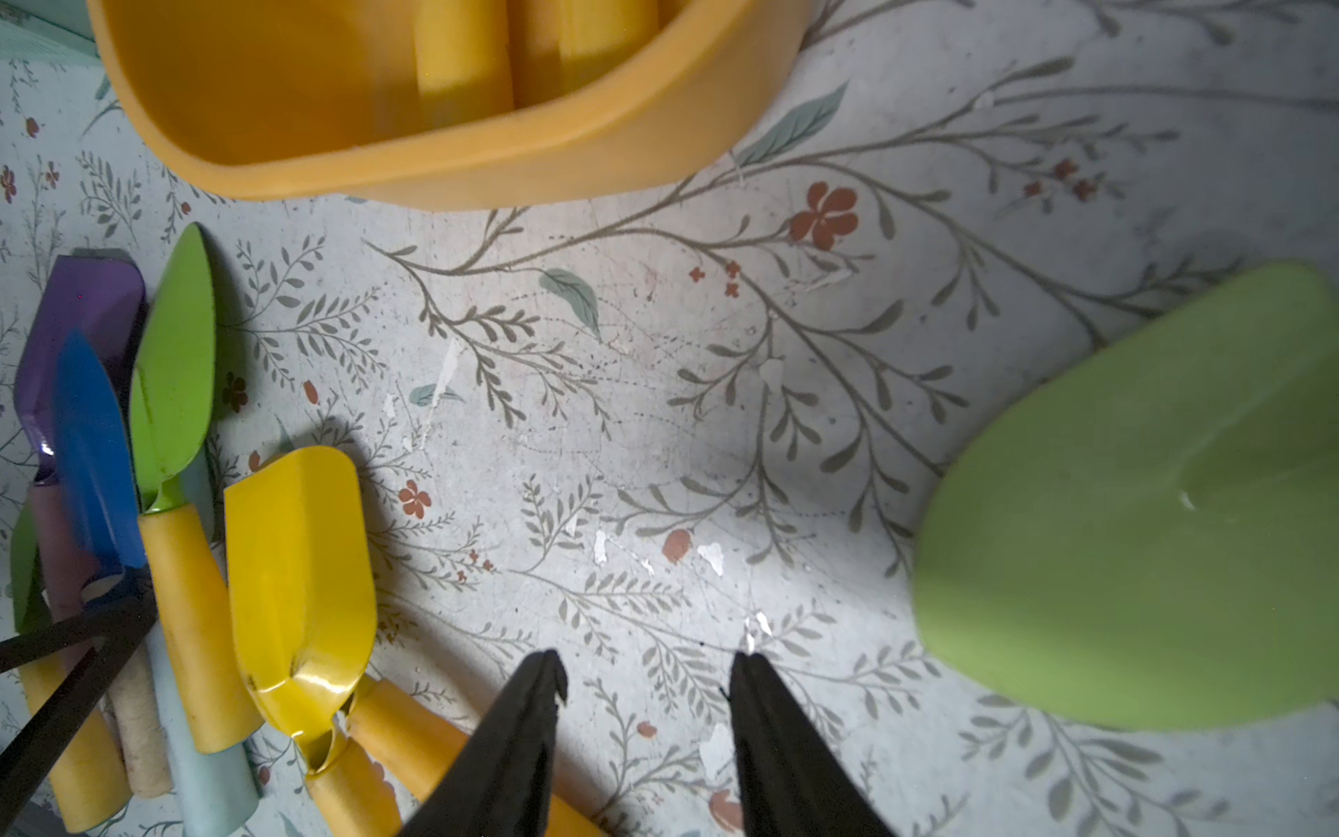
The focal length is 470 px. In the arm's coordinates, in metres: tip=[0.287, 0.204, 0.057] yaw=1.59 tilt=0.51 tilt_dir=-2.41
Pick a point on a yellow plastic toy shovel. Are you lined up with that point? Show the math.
Yellow plastic toy shovel: pixel (300, 570)
Spot straight below the gripper: (708, 576)
Error right in the image ≈ -0.138 m
Error up in the image ≈ -0.008 m
Image right, in the arm's axes = (cos(yaw), sin(yaw)) = (cos(1.59), sin(1.59)) = (-0.019, 1.000)
Image up, in the arm's axes = (-sin(yaw), cos(yaw)) = (-1.000, -0.019)
Move = error right × image right + error up × image up = -0.138 × (-0.019, 1.000) + (-0.008) × (-1.000, -0.019) = (0.011, -0.138) m
Goal = tip + move = (0.287, 0.204) + (0.011, -0.138) = (0.298, 0.066) m
Length of the move = √(0.011² + (-0.138)²) = 0.138 m
Lined up (within 0.02 m)? 0.138 ≥ 0.02, so no
